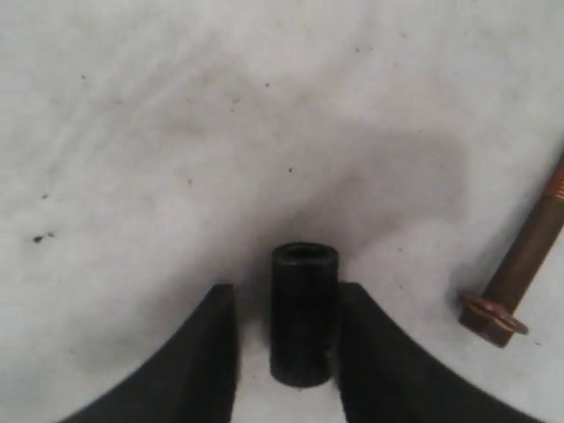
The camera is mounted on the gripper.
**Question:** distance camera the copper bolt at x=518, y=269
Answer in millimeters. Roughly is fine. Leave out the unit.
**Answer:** 133

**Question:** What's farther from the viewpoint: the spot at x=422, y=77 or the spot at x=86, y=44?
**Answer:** spot at x=422, y=77

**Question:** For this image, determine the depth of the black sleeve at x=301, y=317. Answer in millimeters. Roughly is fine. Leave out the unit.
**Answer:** 108

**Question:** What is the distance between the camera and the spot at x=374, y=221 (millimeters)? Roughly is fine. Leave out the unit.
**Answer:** 125

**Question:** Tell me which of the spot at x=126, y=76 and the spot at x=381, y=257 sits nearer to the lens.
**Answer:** spot at x=126, y=76

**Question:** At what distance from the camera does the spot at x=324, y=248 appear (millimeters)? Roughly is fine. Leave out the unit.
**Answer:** 117

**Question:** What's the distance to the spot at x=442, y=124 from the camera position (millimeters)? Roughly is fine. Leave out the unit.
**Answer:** 124

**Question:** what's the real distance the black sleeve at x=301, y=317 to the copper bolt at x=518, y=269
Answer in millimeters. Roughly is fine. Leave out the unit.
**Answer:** 73

